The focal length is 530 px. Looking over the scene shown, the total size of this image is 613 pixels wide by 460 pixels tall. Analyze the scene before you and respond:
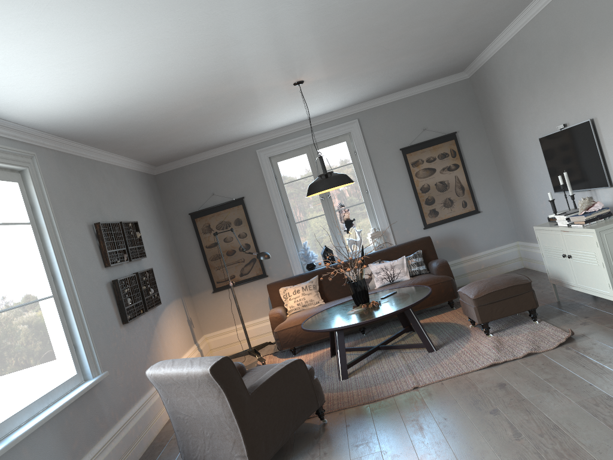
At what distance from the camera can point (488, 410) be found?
327 centimetres

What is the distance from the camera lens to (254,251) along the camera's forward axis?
23.7ft

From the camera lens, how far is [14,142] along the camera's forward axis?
12.9ft

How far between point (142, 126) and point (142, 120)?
0.18 meters

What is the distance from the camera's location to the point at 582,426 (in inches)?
109

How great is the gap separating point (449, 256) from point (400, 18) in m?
3.86

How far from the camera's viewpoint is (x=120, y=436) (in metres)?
4.12

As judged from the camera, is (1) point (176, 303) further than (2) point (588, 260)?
Yes

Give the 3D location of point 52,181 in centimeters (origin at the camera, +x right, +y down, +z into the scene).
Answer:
(-207, -37, 433)

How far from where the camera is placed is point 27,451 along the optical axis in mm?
3059

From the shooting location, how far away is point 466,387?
12.2 feet

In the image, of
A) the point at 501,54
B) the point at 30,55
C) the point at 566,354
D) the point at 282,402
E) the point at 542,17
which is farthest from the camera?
the point at 501,54

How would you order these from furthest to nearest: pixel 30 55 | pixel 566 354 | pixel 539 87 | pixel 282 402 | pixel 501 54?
1. pixel 501 54
2. pixel 539 87
3. pixel 566 354
4. pixel 282 402
5. pixel 30 55

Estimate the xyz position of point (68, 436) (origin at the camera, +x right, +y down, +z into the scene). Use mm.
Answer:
(-1568, 1381, 3497)

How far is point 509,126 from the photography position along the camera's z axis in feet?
20.7

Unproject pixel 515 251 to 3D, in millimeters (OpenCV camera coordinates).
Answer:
(2798, 339, 7119)

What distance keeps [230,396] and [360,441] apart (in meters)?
0.89

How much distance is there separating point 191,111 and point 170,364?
245cm

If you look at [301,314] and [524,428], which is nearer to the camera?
[524,428]

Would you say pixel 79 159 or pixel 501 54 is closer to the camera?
pixel 79 159

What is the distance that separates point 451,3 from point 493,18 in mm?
1038

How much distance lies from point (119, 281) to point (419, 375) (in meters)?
2.78

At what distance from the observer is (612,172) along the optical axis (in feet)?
14.7
